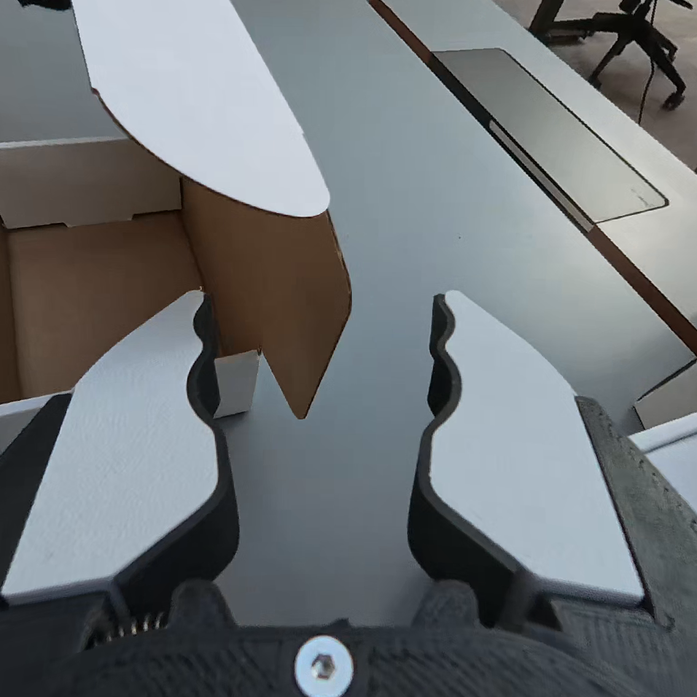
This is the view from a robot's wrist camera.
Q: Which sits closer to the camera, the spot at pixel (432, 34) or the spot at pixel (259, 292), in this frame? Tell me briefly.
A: The spot at pixel (259, 292), it seems.
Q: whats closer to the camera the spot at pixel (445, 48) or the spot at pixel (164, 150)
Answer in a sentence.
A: That's the spot at pixel (164, 150).
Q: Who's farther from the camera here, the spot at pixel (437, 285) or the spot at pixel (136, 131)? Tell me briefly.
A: The spot at pixel (437, 285), I'd say.
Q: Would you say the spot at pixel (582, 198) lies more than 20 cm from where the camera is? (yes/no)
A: yes
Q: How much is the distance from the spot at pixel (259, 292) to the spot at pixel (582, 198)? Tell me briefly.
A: Estimated: 33.1 cm.
